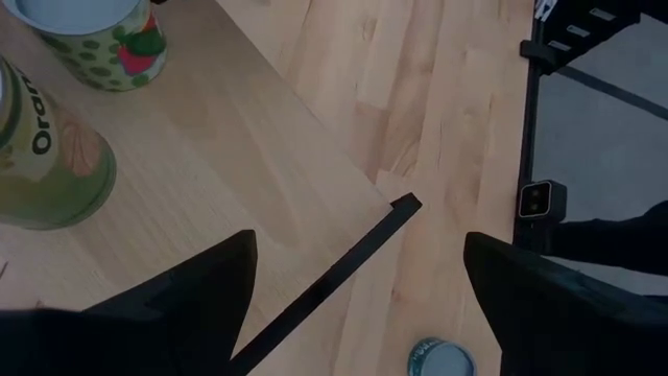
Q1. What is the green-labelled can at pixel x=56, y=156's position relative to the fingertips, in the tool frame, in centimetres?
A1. left 13.1cm; up 2.0cm; forward 4.3cm

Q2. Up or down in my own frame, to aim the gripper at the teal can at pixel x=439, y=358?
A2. down

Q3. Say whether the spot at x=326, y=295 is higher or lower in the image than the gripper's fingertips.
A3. lower

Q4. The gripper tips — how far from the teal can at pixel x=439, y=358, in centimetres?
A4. 30.1cm

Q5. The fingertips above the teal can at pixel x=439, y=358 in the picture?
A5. yes

